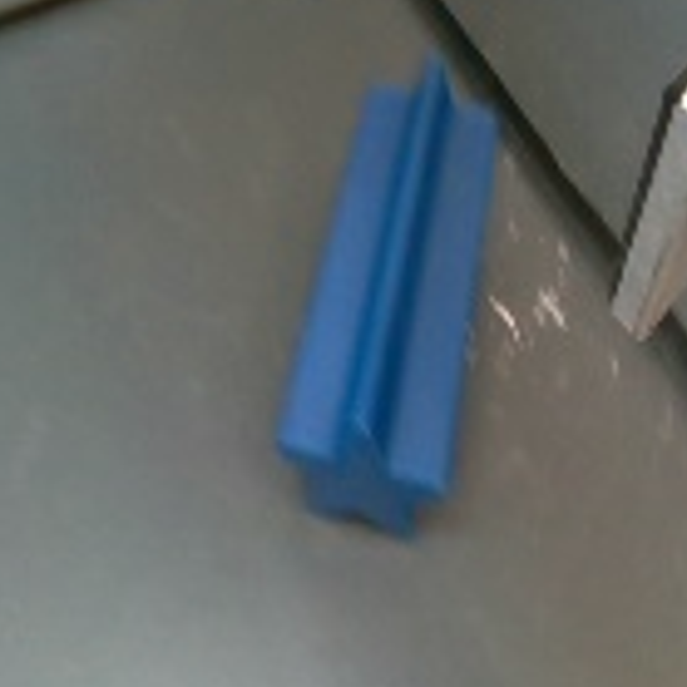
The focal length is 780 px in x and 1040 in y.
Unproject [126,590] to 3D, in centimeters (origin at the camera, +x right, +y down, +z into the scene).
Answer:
(-5.5, 4.7, 20.7)

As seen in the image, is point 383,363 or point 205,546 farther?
point 205,546

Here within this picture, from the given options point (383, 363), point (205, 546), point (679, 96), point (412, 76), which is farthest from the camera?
point (412, 76)

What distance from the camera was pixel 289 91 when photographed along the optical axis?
28.5 centimetres

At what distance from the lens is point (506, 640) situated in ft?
0.657

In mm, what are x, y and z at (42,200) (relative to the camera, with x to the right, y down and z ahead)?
(-99, -36, 263)

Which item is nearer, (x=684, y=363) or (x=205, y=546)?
(x=205, y=546)

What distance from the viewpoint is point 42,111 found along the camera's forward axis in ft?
0.919

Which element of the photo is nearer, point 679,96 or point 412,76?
point 679,96

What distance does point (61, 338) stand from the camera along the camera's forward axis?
240 mm

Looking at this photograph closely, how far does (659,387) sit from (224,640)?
0.447 ft

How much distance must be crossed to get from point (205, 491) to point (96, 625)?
36 millimetres

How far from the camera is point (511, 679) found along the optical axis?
0.196 meters

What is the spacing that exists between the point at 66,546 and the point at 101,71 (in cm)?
13.9

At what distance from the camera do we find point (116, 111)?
0.280 meters

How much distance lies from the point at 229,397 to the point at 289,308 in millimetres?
29

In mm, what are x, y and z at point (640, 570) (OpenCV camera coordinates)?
(80, 46, 207)

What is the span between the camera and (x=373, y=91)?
245 mm

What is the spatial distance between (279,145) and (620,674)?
167mm

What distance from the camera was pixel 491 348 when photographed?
0.778 feet

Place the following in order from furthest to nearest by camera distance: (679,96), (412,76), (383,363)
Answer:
(412,76)
(383,363)
(679,96)

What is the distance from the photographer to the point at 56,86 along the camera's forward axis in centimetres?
28.6

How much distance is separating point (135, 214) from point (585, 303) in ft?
0.487
